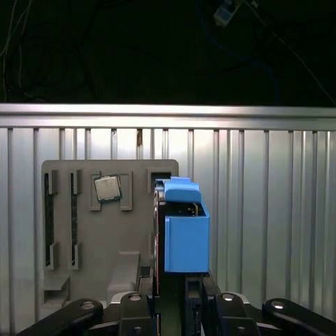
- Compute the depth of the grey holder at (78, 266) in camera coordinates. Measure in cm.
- About 40.0 cm.
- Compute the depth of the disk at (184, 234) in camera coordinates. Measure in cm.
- About 12.2 cm.
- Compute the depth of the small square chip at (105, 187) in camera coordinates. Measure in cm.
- About 40.8 cm.
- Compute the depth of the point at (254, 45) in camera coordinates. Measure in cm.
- About 127.7 cm.
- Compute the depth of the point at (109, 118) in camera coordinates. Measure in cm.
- About 42.8 cm.
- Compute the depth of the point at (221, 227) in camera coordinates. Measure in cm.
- About 43.9 cm.
